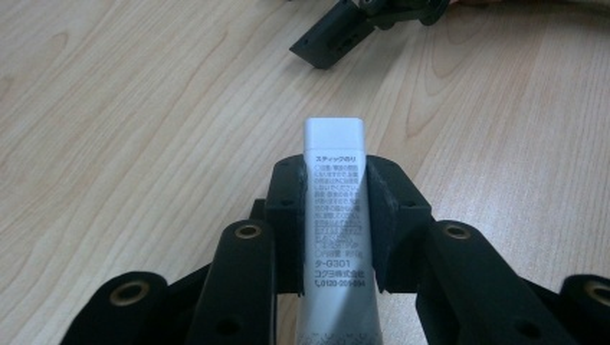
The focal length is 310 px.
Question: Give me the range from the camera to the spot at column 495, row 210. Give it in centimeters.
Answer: Close to 14.6 centimeters.

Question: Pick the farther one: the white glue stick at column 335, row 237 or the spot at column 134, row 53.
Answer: The spot at column 134, row 53 is further away.

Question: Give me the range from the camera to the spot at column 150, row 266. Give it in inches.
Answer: That's 5.4 inches.

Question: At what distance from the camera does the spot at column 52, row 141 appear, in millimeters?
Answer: Looks like 166 millimeters.

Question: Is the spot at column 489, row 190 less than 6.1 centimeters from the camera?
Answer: no

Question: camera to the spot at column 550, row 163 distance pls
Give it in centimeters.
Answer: It's roughly 15.5 centimeters from the lens.

